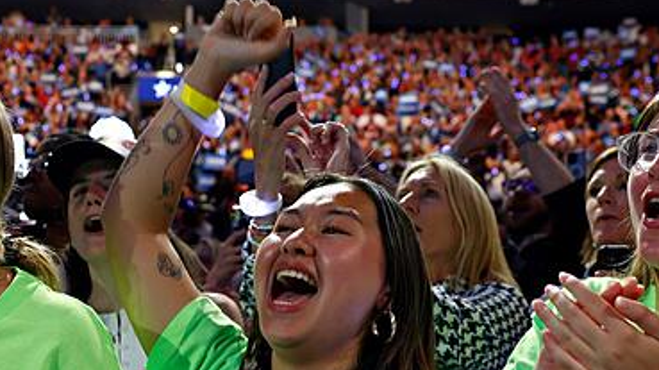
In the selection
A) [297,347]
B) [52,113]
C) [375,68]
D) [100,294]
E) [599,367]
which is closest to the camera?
[599,367]

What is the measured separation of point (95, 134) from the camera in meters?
3.71

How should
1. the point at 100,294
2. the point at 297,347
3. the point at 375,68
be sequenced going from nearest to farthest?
1. the point at 297,347
2. the point at 100,294
3. the point at 375,68

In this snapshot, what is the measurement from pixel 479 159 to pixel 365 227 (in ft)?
18.6

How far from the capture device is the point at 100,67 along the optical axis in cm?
2470

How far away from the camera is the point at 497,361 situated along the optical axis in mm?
3263

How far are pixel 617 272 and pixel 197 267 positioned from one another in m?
1.61

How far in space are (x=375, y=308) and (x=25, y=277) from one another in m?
0.58

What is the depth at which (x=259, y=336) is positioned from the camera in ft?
7.46

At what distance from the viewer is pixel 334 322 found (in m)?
2.16

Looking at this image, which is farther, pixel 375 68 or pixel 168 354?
pixel 375 68

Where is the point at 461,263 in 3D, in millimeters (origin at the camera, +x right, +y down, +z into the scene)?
(377, 224, 3772)

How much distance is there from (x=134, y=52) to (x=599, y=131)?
9060mm

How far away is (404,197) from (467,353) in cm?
72

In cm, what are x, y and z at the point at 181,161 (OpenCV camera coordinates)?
(-26, -4, 232)

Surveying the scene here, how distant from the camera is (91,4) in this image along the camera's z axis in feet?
92.9

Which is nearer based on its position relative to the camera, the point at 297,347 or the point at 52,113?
the point at 297,347

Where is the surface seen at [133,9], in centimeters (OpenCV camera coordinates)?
(-424, -378, 2852)

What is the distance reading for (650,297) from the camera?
2.18 m

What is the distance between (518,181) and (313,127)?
2.82 meters

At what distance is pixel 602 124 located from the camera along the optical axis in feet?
73.9

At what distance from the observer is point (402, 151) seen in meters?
22.0

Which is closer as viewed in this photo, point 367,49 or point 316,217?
point 316,217
